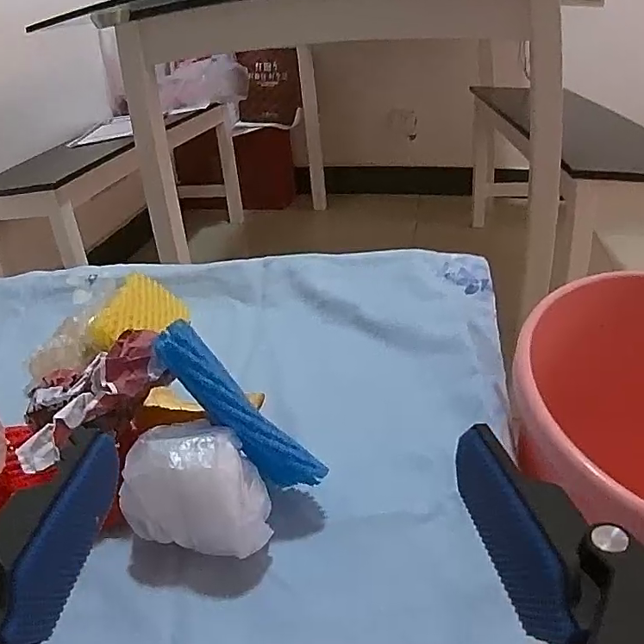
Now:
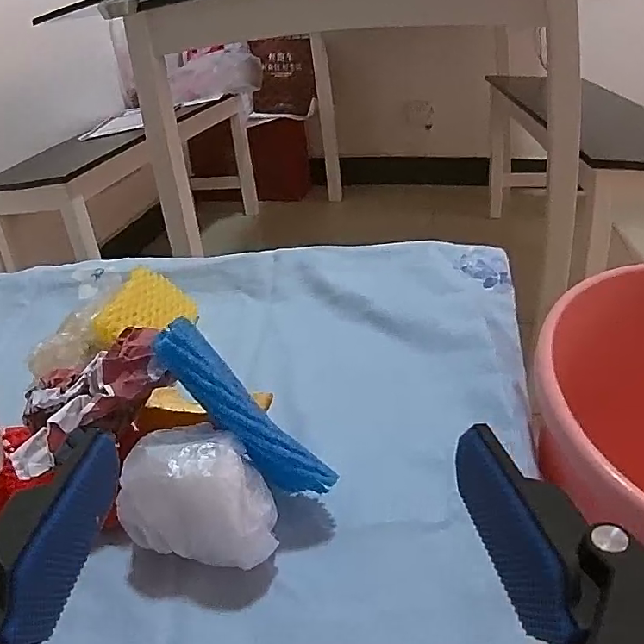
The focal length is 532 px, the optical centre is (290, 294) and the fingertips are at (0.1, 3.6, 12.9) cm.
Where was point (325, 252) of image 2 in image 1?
[313, 259]
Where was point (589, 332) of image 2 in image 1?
[568, 336]
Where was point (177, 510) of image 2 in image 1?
[178, 502]
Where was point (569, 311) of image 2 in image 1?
[547, 316]
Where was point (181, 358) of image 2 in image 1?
[183, 357]
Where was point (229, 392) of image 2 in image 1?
[227, 389]
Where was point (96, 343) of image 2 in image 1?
[93, 346]
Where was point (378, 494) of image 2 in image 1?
[367, 489]
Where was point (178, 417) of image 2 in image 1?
[175, 415]
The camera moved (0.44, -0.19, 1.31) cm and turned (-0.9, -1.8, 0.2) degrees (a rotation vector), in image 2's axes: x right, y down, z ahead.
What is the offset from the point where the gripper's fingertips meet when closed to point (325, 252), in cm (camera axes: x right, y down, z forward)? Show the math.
Same point in image 1: (313, 259)
Lens distortion: small
Without the rotation = (313, 259) rotated by (0.9, 1.8, -0.2) degrees = (330, 250)
Disparity in x = 330 - 325 = 5 px, too small to triangulate
Depth by eye ≈ 38.7 cm
Right of the camera = (x - centre x) · depth / focal length = (325 - 290) · 38.7 / 532 = 2.5 cm
Down from the camera = (y - centre y) · depth / focal length = (252 - 294) · 38.7 / 532 = -3.1 cm
Offset = (right, down, depth) - fingertips = (2.5, -3.1, 38.7) - (0.1, 3.6, 12.9) = (2.4, -6.7, 25.8) cm
Between the fingers? no
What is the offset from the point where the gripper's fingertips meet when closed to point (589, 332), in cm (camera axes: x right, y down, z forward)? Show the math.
Same point in image 1: (568, 336)
Lens distortion: too large to triangulate
Depth by eye ≈ 27.0 cm
Right of the camera ≈ 17.1 cm
Down from the camera ≈ 2.2 cm
Offset = (right, down, depth) - fingertips = (17.1, 2.2, 27.0) - (0.1, 3.6, 12.9) = (17.0, -1.4, 14.1) cm
Between the fingers? no
